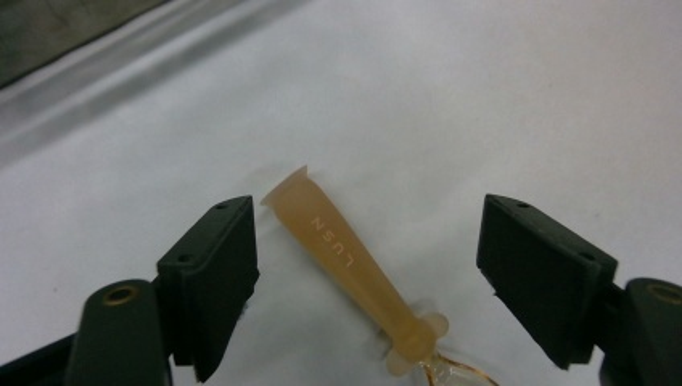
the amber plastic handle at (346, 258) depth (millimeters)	123
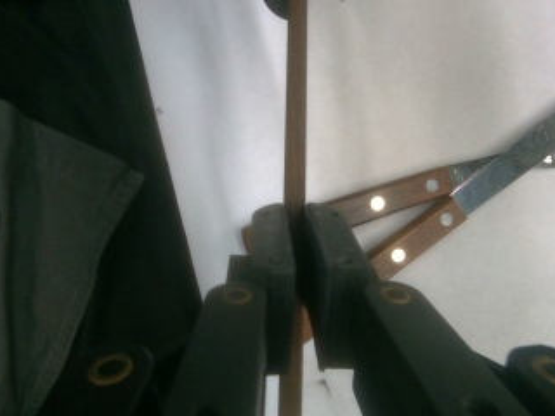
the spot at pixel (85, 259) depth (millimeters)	215
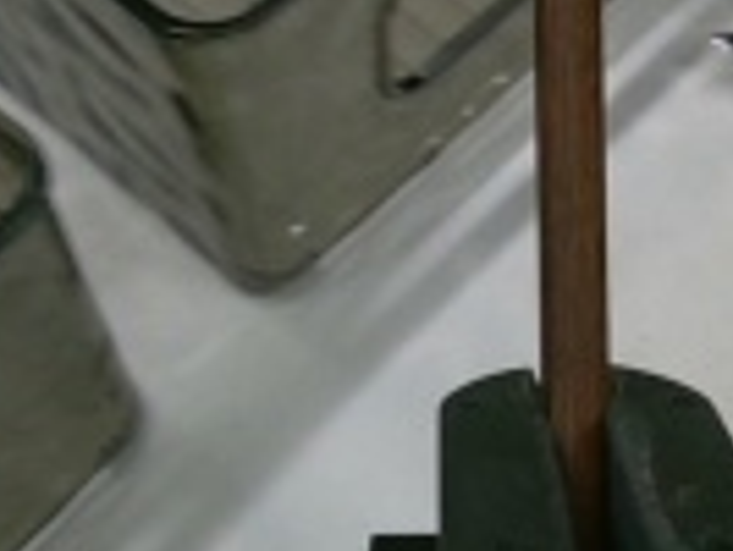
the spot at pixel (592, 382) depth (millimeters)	98
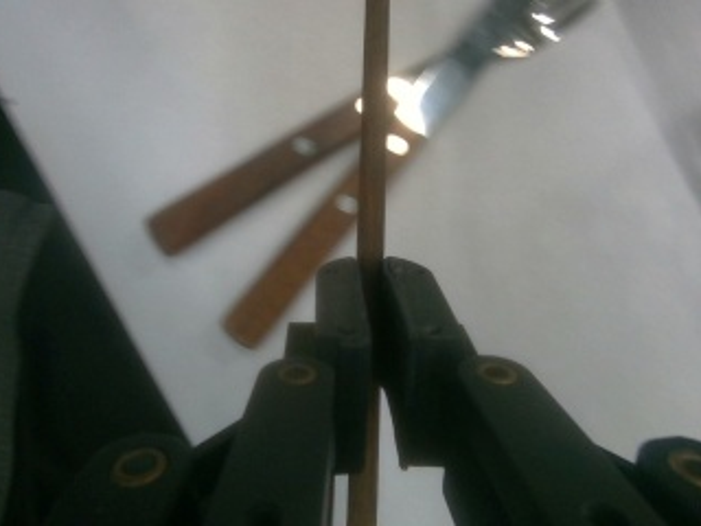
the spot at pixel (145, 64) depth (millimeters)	169
